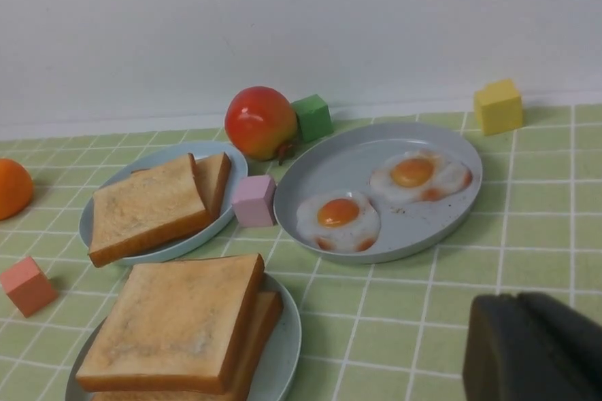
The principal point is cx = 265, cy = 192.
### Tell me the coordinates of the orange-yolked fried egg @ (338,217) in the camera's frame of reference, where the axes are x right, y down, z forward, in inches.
2.5, 0.9, 21.4

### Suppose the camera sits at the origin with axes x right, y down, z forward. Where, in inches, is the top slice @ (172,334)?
-2.7, 4.1, 17.6

